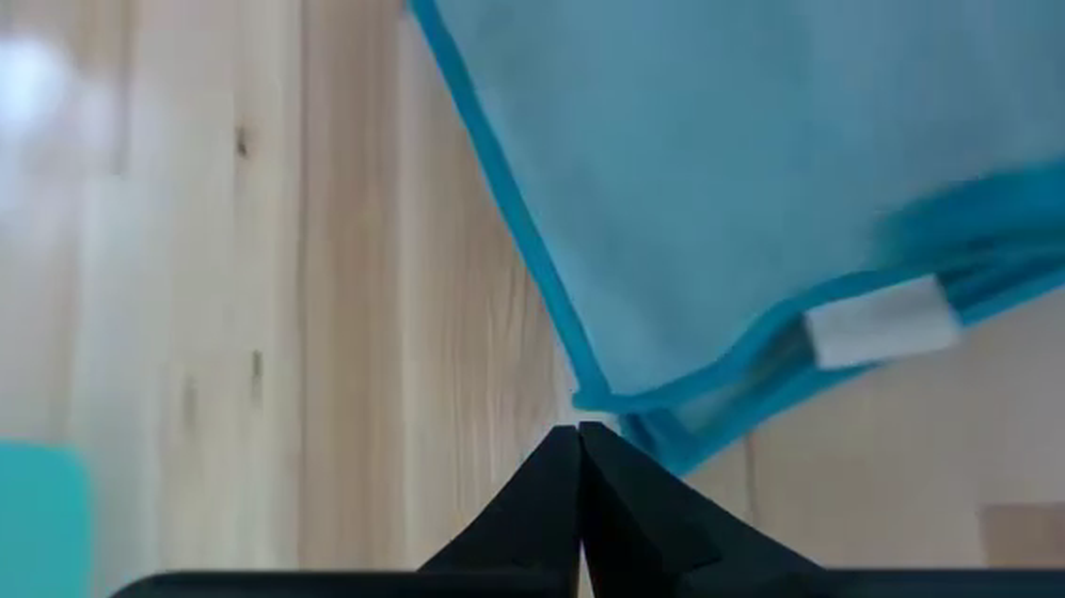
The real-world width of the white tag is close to 1.4 centimeters.
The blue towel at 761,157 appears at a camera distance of 14.2 centimeters.
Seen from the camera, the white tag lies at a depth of 12.6 centimeters.
